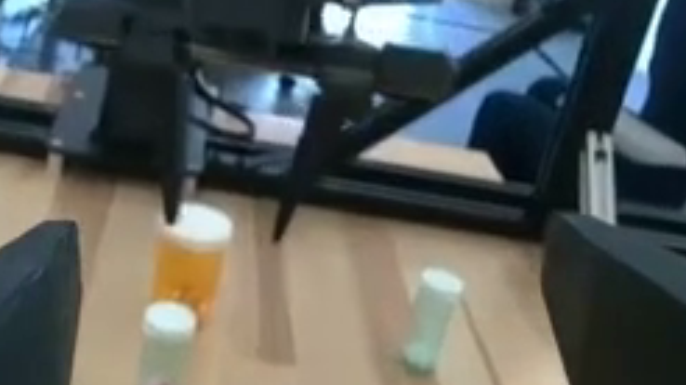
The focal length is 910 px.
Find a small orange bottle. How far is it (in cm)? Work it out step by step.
Location: (199, 235)
Opposite edges: (157, 252), (222, 268)
Apparent span = √((222 - 157)² + (268 - 252)²) = 67 px
Actual span ≈ 4.0 cm
Distance from the camera = focal length × actual span / apparent span = 910 × 4.0 / 67 = 54.3 cm
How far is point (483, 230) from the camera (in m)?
0.773
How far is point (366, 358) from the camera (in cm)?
56.7
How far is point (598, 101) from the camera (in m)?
0.738
